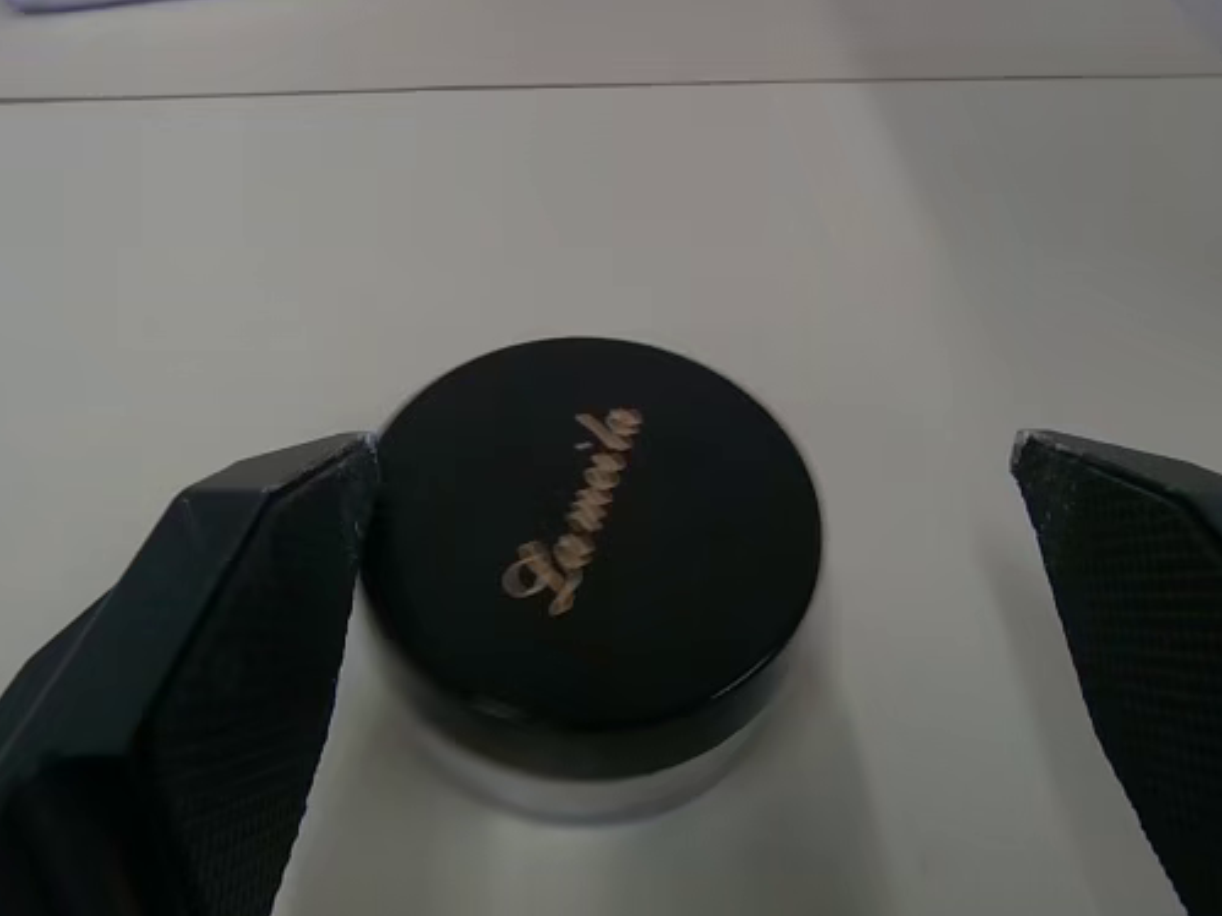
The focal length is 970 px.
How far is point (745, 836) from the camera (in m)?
0.104
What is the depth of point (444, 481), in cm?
9.7
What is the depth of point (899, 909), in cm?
9.9
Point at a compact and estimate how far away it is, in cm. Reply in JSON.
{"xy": [593, 559], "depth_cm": 9.2}
